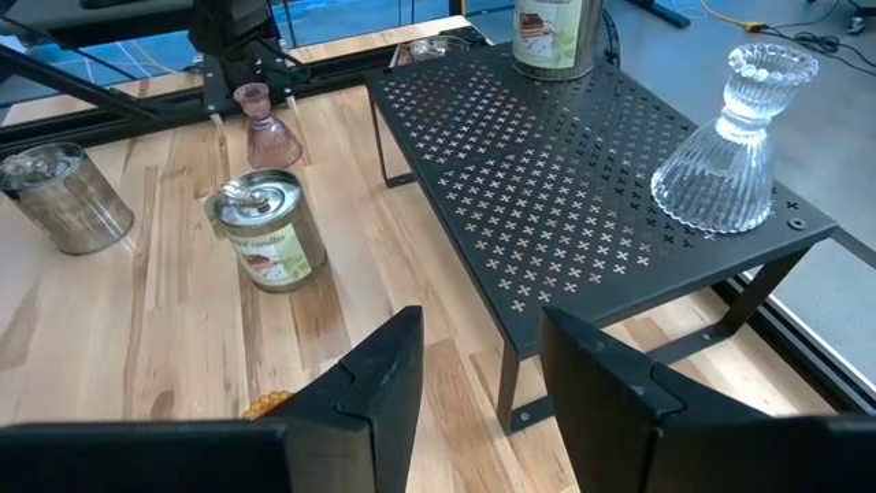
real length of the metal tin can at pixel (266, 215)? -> 0.109 meters
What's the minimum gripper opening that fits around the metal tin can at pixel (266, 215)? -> 0.069 meters
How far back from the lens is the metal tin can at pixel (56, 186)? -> 0.408 meters
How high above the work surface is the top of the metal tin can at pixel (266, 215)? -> 0.088 meters
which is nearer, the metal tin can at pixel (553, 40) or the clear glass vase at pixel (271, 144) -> the metal tin can
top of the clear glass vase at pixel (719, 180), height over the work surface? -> 0.225 meters
